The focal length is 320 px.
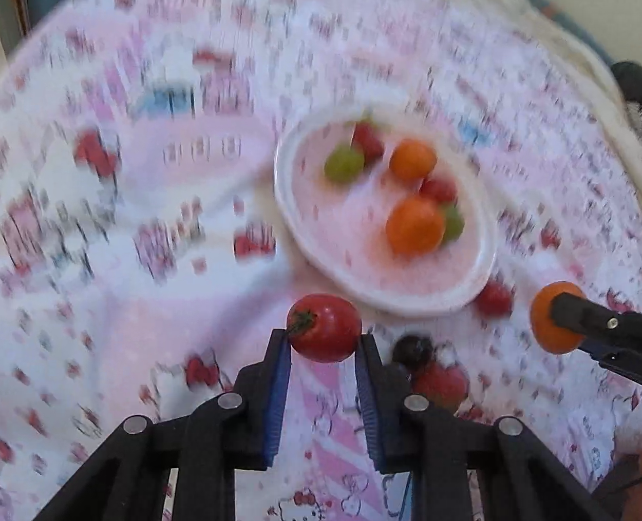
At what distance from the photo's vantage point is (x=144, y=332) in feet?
0.489

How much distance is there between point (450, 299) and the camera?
0.212 m

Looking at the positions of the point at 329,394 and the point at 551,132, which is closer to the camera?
the point at 329,394

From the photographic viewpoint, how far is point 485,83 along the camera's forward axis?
0.382m

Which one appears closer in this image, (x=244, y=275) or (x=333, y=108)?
(x=244, y=275)

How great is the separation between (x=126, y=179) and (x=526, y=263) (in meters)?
0.354

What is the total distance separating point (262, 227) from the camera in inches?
8.00

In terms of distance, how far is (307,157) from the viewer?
0.789 feet

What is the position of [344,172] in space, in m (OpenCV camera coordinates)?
(0.018, -0.067, 0.234)

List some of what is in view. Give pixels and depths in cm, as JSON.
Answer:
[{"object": "white plate", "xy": [428, 300], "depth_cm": 20.8}, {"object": "dark grape", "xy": [412, 349], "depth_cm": 19.6}, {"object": "small red tomato", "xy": [493, 298], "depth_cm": 22.2}, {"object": "strawberry", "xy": [437, 385], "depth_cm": 18.0}, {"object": "pink Hello Kitty cloth", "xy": [113, 240], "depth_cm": 17.6}]

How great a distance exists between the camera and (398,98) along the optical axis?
0.298m

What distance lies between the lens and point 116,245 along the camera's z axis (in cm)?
17.5

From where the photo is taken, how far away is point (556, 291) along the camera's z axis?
0.145 meters

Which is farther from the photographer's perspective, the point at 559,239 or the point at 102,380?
the point at 559,239

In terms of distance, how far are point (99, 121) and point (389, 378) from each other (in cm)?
25.4

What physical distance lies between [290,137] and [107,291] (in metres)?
0.167

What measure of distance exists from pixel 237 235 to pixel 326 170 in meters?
0.089

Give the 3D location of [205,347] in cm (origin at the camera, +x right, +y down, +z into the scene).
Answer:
(-6.2, 4.7, 15.8)
